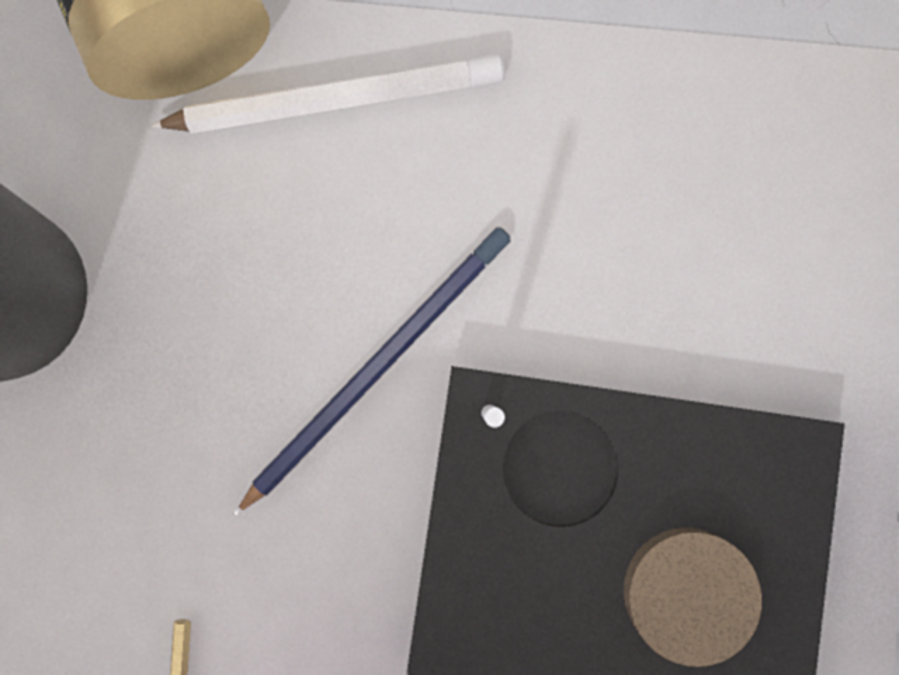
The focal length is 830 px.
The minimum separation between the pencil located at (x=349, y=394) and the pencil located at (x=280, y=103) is 1.9 in.
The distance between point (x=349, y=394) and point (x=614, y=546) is 3.9 in.
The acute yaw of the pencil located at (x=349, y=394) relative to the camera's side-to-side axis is 46 deg.
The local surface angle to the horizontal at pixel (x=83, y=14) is 41 deg.
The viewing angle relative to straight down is 4 deg.
